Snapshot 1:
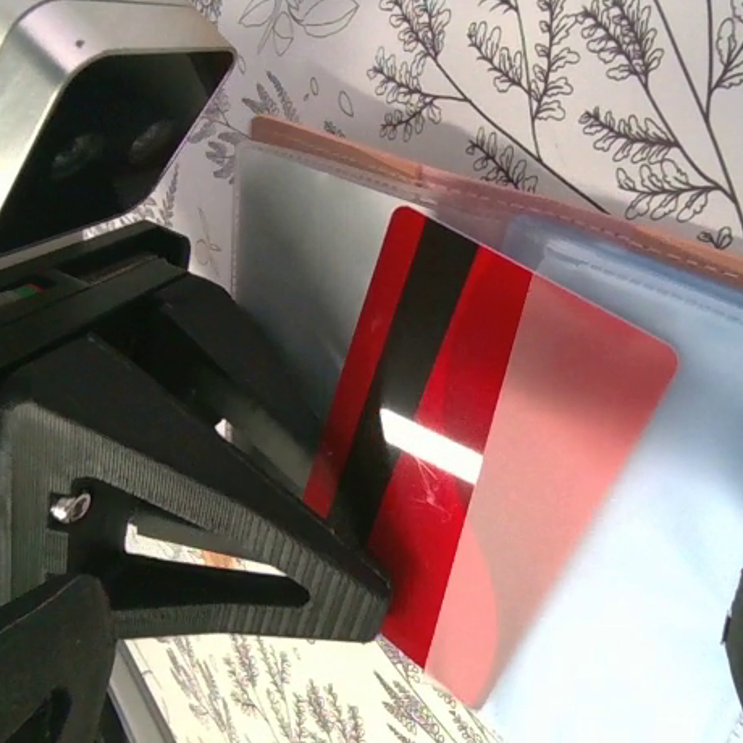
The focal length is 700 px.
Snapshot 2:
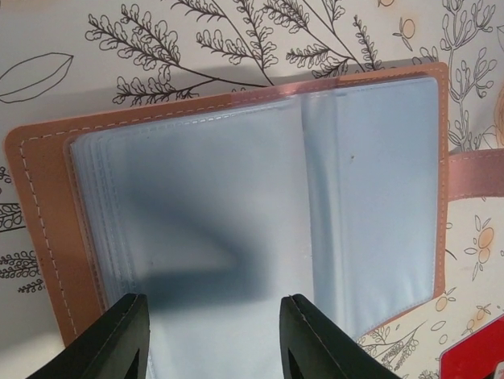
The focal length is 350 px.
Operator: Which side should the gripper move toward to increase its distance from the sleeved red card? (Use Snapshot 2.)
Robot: left
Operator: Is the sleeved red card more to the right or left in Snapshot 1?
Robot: right
